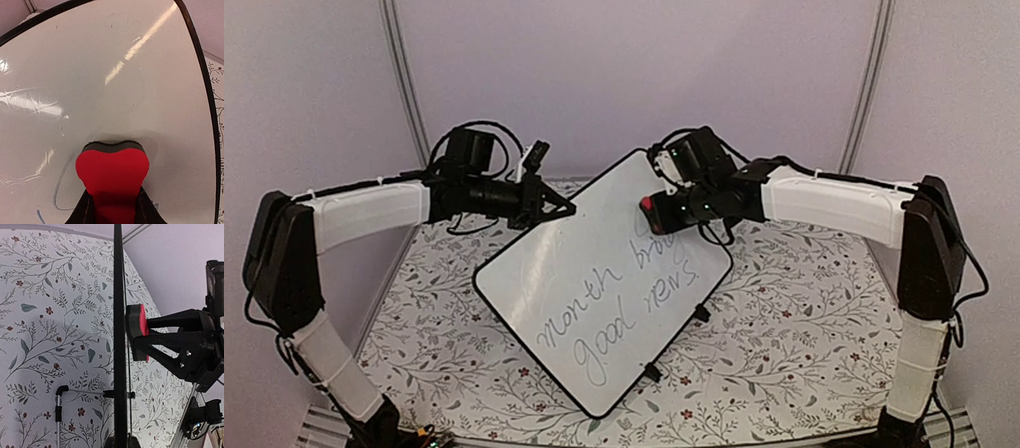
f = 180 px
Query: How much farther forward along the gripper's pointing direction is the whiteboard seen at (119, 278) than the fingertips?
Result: ~5.4 centimetres
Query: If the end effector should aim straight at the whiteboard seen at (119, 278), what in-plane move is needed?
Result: left 0.2 centimetres, then up 8.1 centimetres
